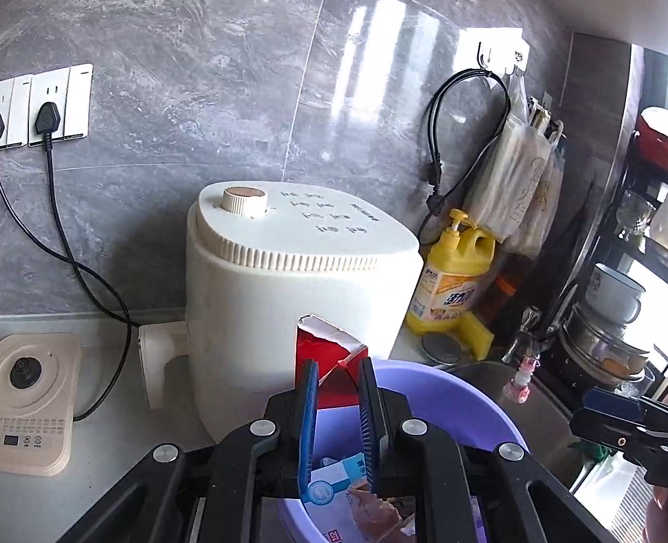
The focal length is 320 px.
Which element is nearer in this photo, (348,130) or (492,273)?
(348,130)

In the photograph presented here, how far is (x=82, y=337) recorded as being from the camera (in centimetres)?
35.6

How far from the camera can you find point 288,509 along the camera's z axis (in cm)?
13.3

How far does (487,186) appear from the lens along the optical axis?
488 mm

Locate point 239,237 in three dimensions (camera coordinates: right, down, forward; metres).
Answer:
(-0.062, -0.023, 0.202)

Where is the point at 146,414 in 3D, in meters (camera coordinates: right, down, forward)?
(-0.233, 0.172, 0.313)

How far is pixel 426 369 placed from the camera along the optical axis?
261 millimetres

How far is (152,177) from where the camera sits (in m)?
0.330

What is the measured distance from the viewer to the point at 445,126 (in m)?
0.459

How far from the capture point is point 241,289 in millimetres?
198

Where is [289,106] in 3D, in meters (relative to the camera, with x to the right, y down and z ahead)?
(-0.055, -0.208, 0.360)

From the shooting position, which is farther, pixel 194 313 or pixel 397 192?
pixel 397 192

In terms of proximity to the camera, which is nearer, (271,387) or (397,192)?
(271,387)

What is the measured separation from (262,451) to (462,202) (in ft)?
1.834

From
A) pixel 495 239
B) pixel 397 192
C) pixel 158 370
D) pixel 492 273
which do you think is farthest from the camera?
pixel 492 273

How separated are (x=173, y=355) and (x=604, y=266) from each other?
806 millimetres

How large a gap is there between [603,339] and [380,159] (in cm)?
50.4

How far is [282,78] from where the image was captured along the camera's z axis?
0.336 meters

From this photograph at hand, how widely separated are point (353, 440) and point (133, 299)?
0.353 m

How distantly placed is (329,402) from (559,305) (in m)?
0.659

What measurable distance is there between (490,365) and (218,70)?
0.665 metres

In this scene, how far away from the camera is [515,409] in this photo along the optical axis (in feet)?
1.510

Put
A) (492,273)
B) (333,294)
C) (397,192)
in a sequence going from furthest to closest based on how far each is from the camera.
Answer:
(492,273) → (397,192) → (333,294)
